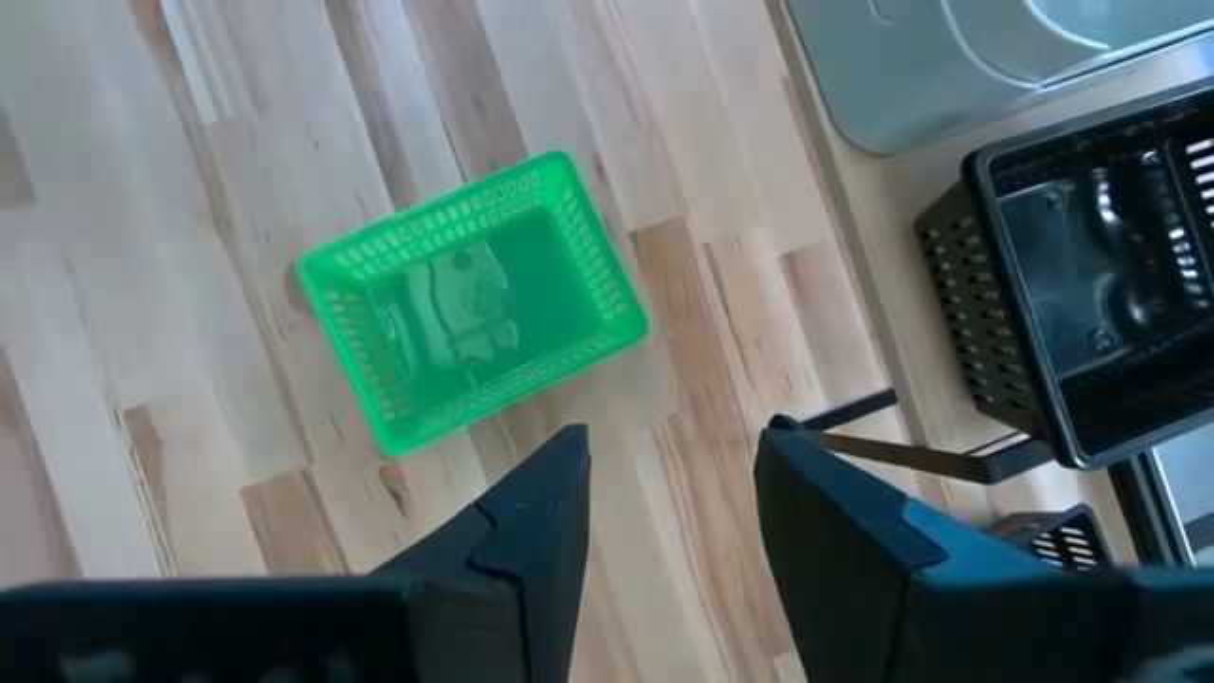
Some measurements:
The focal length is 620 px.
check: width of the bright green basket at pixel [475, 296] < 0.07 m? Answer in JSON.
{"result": false}
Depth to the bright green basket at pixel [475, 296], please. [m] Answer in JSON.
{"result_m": 0.38}
